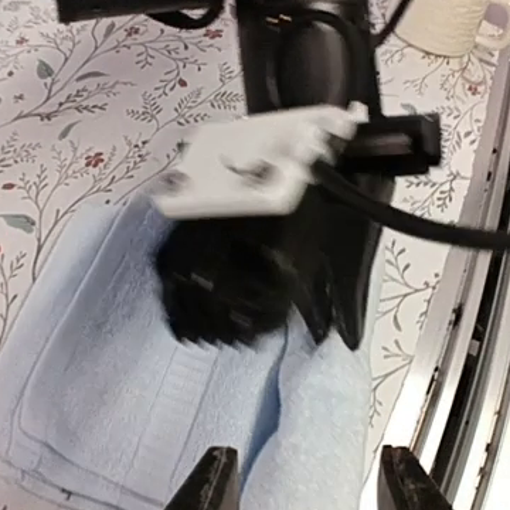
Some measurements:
hand lined up w/ the towel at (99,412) to within 2 in? Write 1 for yes and 0 for no. -> 0
Measured only along the gripper's pointing direction, how far away from the fingertips is the towel, in inches? Leave out the unit. -> 3.5
